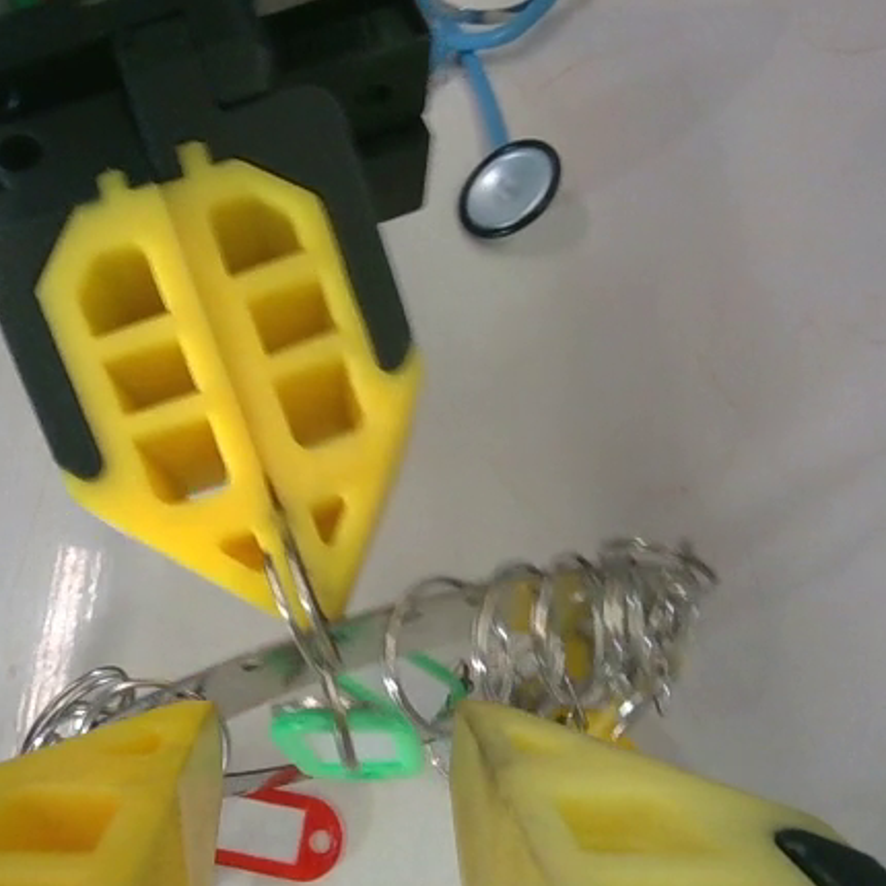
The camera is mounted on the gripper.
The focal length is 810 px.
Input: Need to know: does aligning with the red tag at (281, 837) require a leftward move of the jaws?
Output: yes
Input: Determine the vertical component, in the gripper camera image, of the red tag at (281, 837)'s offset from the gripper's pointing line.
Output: down: 0.128 metres
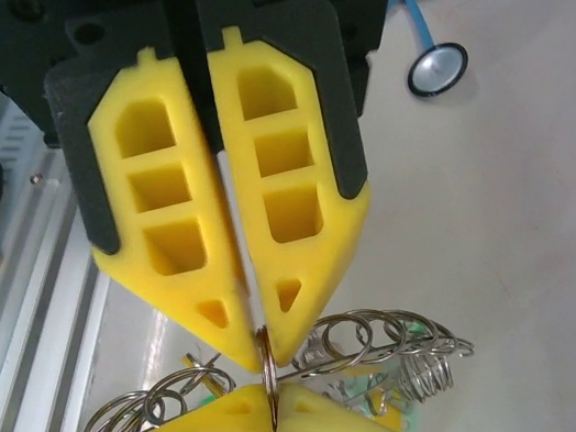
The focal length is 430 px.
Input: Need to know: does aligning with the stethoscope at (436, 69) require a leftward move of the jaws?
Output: no
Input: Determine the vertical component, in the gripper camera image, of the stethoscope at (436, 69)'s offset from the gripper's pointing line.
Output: up: 0.051 metres
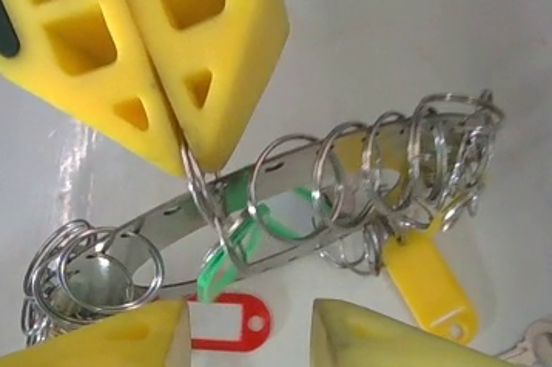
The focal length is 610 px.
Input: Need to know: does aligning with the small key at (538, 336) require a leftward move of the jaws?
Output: no
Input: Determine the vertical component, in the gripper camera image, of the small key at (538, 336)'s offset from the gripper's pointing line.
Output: down: 0.107 metres
